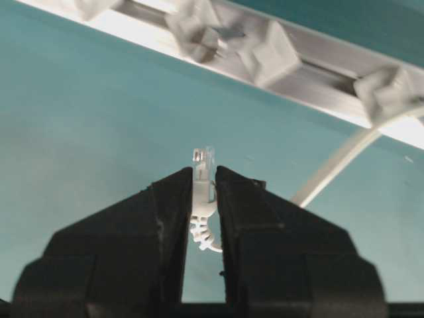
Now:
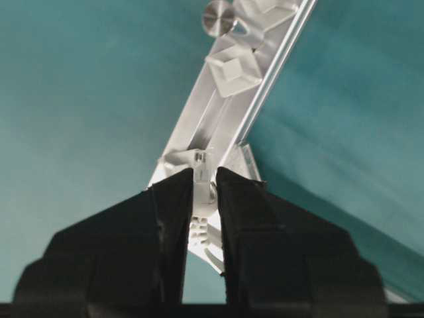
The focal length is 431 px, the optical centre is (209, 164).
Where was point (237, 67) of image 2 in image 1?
out of view
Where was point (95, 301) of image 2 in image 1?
on the gripper
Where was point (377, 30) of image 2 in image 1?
out of view
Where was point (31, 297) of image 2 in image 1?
on the gripper
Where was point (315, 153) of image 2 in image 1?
out of view
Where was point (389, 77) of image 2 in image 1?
out of view
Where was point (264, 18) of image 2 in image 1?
out of view
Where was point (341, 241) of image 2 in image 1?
on the gripper
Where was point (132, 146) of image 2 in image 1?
out of view
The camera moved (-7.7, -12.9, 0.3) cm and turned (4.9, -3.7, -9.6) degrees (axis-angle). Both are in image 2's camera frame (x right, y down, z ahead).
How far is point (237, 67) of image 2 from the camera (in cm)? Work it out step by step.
In image 1: out of view, so can't triangulate
Estimated depth ≈ 18.6 cm
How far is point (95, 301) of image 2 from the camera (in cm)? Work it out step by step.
In image 1: it moves with the camera, so can't triangulate
Estimated depth ≈ 6.8 cm
